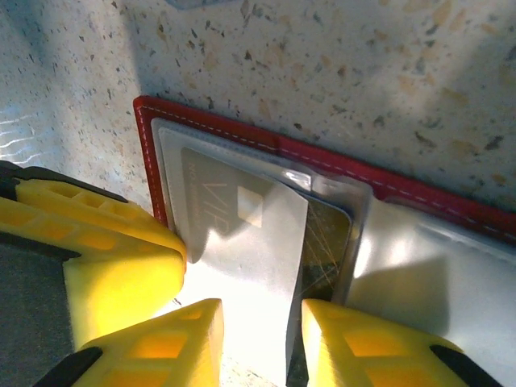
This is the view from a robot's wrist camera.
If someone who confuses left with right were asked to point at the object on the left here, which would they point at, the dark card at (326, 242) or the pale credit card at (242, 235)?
the dark card
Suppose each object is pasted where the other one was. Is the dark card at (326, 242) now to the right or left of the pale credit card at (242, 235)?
left
